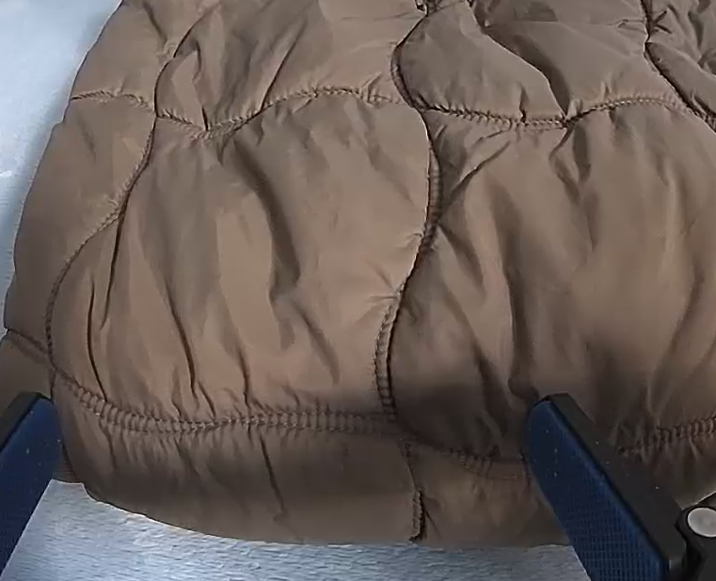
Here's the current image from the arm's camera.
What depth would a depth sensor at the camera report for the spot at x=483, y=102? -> 16.2 cm
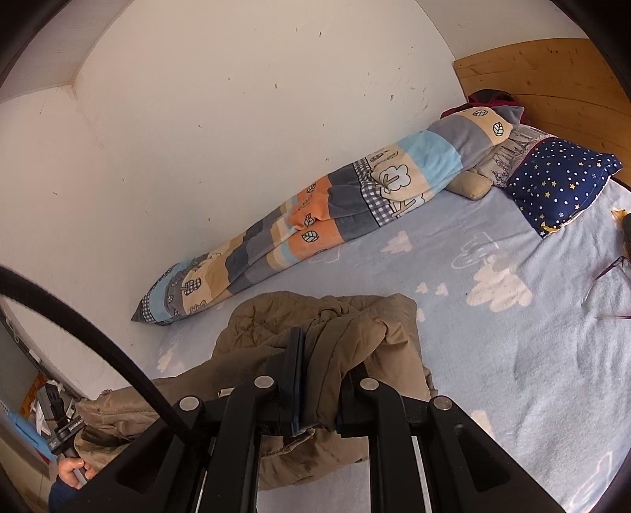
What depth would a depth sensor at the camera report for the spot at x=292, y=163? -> 110.1 cm
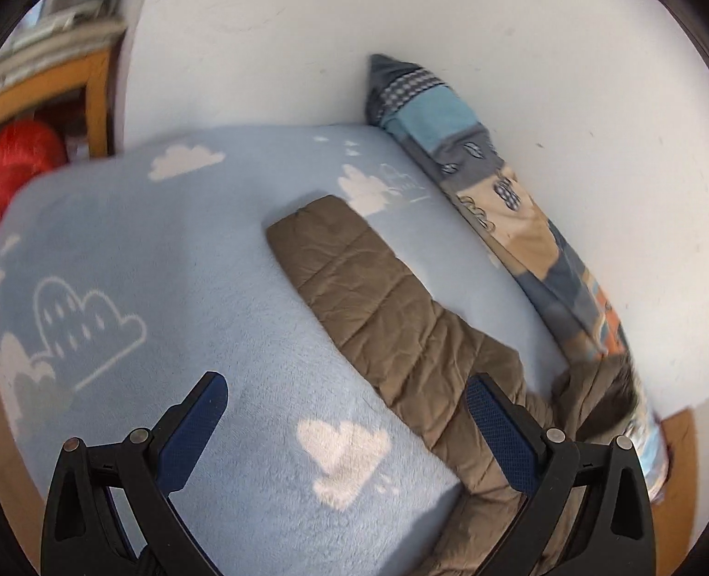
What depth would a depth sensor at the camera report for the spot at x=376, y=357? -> 28.6 cm
